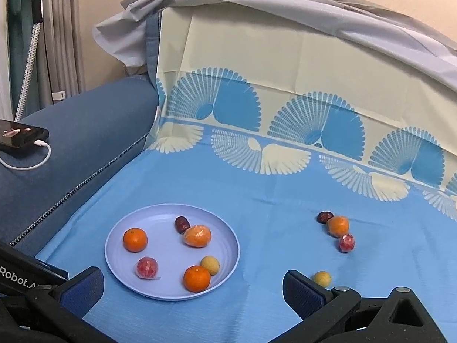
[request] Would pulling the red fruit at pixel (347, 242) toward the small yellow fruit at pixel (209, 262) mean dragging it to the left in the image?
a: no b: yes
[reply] b: yes
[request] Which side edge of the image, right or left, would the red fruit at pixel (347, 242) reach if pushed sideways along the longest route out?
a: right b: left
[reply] b: left
